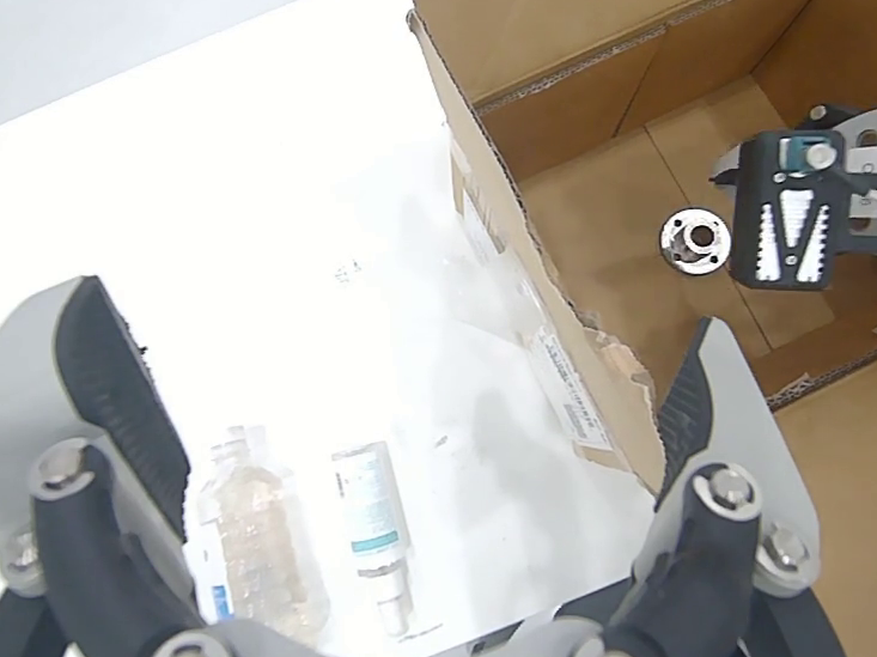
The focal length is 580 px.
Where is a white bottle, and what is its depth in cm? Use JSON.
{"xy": [364, 472], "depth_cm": 43.8}
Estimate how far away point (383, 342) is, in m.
0.494
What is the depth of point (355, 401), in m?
0.485
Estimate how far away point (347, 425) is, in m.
0.482
